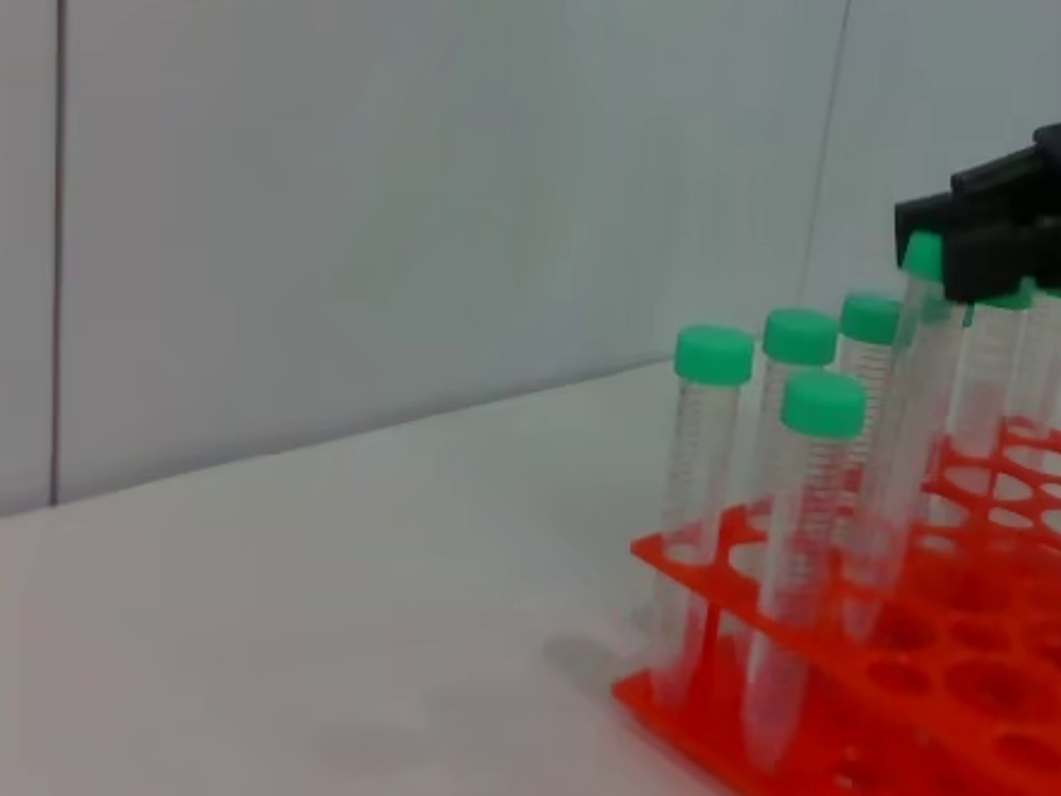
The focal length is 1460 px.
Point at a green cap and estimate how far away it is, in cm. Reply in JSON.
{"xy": [824, 405], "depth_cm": 35.9}
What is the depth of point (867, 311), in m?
0.432
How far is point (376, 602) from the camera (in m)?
0.466
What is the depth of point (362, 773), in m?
0.385
